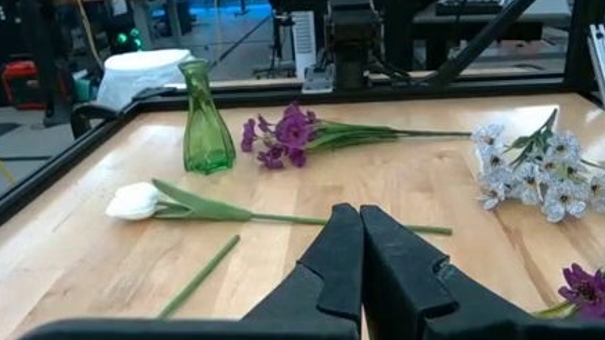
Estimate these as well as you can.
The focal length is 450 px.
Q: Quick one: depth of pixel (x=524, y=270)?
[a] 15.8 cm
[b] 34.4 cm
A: b
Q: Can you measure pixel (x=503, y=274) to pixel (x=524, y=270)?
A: 1.8 cm
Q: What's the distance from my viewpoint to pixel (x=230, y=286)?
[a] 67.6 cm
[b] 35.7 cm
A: b
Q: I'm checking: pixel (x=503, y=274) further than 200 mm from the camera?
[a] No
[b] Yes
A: b
